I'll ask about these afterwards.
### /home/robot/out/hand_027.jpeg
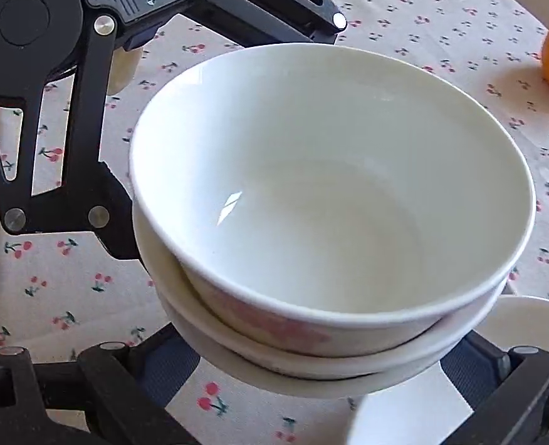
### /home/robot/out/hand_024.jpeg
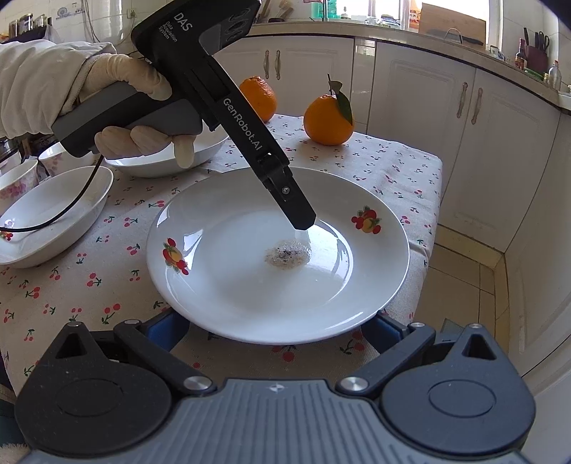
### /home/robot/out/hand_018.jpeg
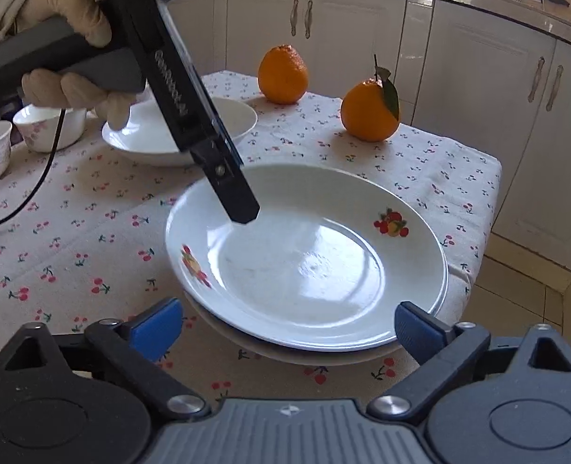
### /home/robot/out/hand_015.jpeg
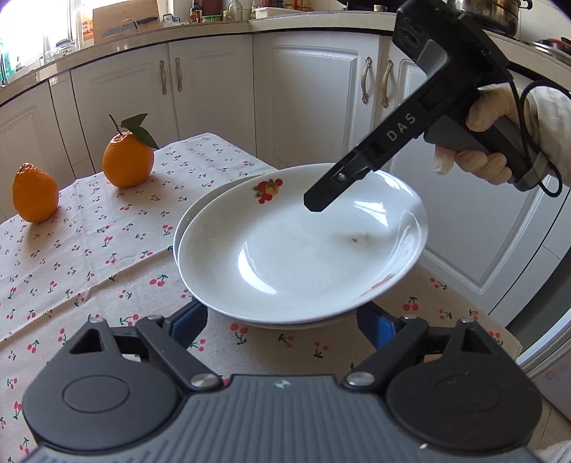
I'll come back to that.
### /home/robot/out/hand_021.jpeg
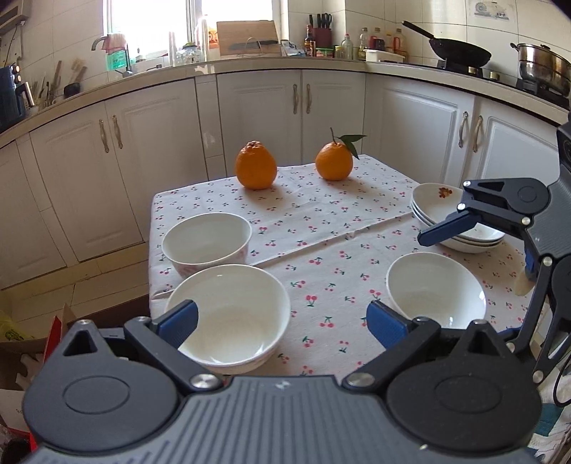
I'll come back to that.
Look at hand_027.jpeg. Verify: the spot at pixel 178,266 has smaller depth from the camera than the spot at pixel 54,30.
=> yes
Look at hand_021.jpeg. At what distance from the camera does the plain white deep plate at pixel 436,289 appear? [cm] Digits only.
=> 27.1
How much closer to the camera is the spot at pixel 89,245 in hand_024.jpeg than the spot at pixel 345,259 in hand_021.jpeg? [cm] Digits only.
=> 14.3
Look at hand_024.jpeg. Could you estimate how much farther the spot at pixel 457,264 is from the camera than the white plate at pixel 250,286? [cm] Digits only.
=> 79.2
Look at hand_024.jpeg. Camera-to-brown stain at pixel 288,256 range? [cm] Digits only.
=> 17.9
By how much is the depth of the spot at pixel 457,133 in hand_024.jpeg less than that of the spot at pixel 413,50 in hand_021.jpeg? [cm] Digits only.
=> 46.3
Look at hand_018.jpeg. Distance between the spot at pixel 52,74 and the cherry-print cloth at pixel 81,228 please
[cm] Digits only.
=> 14.1
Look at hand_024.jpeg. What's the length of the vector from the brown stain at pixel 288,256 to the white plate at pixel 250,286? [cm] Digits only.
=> 3.6
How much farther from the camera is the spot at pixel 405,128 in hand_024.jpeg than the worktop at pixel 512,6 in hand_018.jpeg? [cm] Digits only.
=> 23.0
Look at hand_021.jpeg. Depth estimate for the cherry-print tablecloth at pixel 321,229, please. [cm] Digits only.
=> 40.5
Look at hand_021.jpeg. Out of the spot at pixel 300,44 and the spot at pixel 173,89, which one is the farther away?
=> spot at pixel 300,44
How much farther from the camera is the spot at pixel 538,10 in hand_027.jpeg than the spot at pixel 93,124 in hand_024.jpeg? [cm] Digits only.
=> 84.8
